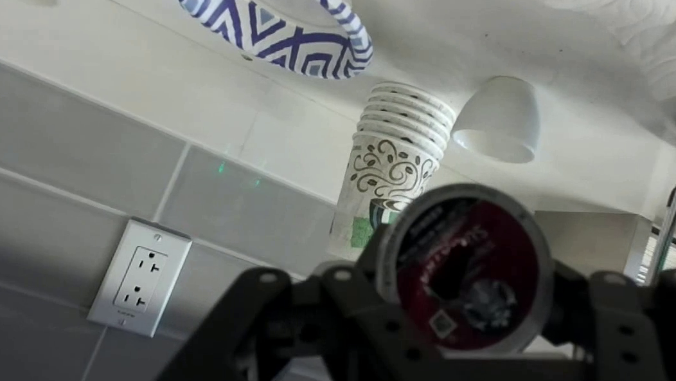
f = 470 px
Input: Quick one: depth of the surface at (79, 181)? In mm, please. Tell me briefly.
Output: About 504 millimeters.
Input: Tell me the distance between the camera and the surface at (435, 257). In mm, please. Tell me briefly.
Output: About 142 millimeters.
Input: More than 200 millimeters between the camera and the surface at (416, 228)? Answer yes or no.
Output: no
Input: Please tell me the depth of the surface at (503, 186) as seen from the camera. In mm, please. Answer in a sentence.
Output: I'd estimate 625 millimeters.
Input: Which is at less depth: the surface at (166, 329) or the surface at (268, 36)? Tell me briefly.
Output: The surface at (268, 36), by the look of it.
